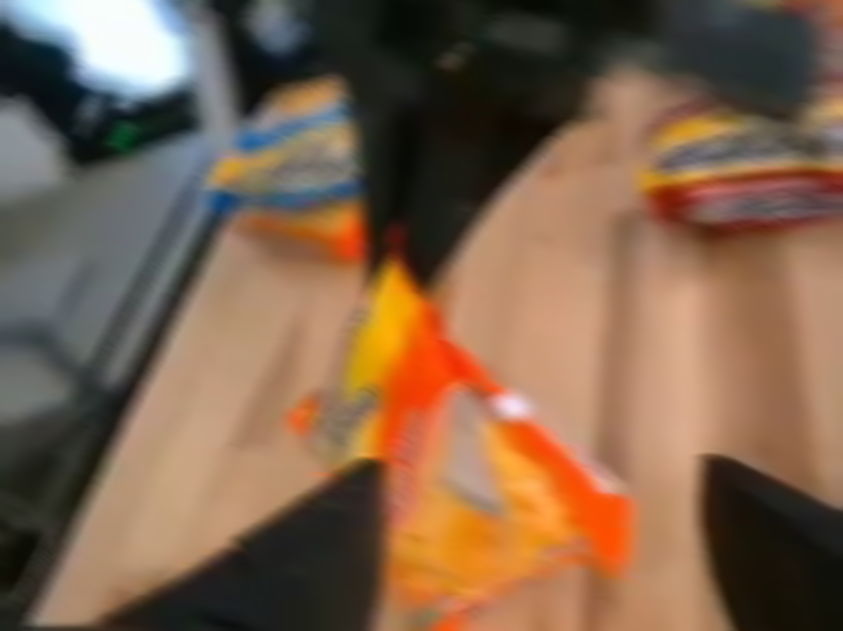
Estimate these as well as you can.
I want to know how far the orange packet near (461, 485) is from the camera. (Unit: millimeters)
That's 192 mm.
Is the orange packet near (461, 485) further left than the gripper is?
yes
